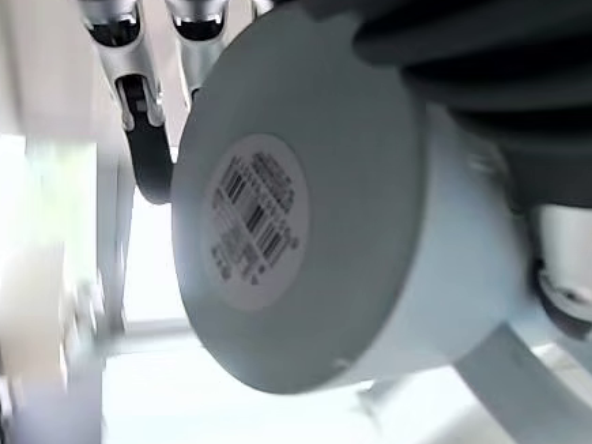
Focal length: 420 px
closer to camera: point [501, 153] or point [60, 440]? point [501, 153]
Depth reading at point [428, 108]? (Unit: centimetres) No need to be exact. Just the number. 6
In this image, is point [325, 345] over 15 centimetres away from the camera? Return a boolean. false
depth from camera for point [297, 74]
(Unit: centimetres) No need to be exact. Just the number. 8
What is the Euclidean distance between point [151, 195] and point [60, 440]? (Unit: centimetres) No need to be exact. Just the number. 111
